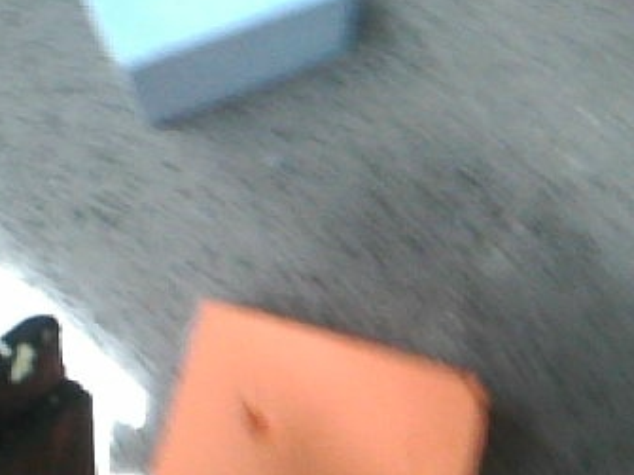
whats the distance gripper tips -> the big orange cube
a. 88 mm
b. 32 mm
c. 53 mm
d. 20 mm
a
